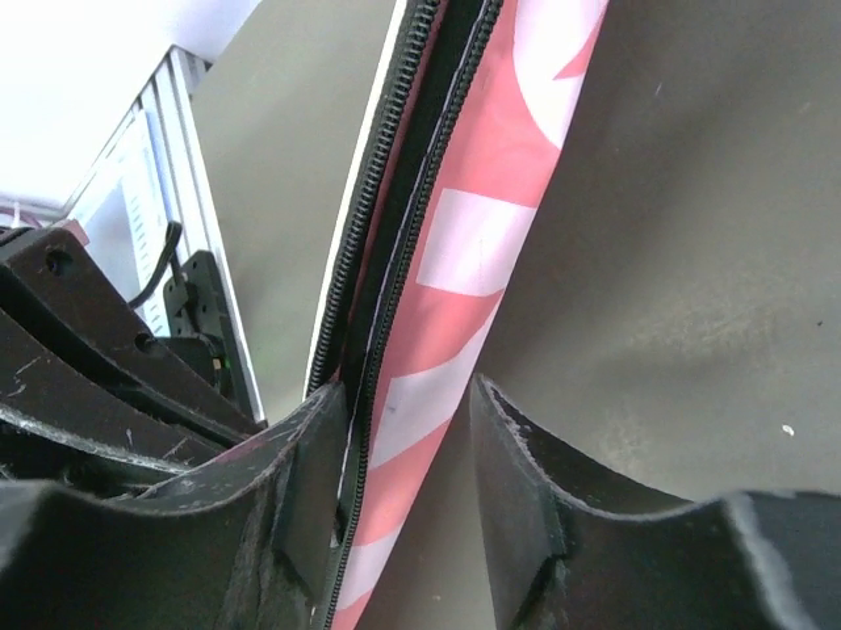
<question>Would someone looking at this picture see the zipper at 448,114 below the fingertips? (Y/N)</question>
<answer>N</answer>
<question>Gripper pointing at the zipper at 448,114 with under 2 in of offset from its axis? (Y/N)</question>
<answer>N</answer>
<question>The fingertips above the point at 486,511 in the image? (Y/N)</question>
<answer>Y</answer>
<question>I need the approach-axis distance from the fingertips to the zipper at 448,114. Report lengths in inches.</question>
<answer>1.1</answer>
